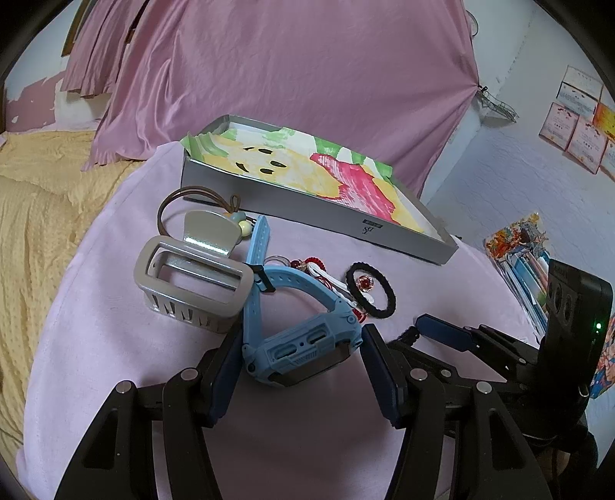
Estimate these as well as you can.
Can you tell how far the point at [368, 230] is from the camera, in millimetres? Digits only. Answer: 233
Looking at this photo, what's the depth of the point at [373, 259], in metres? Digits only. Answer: 0.237
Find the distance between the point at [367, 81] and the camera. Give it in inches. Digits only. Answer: 30.1
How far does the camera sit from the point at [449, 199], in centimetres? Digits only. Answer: 124.0
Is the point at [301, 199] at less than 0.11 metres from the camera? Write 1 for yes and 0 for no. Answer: 0
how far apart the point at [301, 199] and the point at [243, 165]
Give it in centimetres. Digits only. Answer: 11.9
